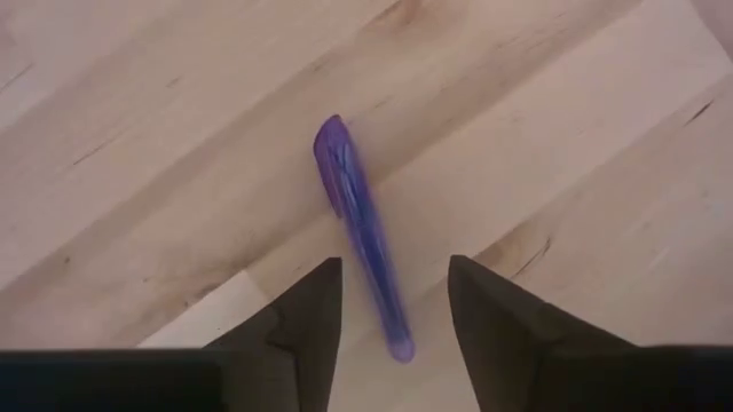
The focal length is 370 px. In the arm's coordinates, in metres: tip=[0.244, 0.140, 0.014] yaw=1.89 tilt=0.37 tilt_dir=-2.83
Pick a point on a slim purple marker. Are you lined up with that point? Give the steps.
Slim purple marker: at (365, 234)
Where the gripper would land: (391, 260)
Offset right in the image ≈ -0.010 m
Offset up in the image ≈ 0.009 m
Image right, in the arm's axes = (cos(yaw), sin(yaw)) = (cos(1.89), sin(1.89)) = (-0.314, 0.949)
Image up, in the arm's axes = (-sin(yaw), cos(yaw)) = (-0.949, -0.314)
Move = offset right · image right + offset up · image up = -0.010 · (-0.314, 0.949) + 0.009 · (-0.949, -0.314) = (-0.005, -0.012) m
New position = tip + move = (0.244, 0.140) + (-0.005, -0.012) = (0.239, 0.128) m
Distance to move = √((-0.005)² + (-0.012)²) = 0.013 m
Lined up (within 0.02 m)? 0.013 < 0.02, so yes
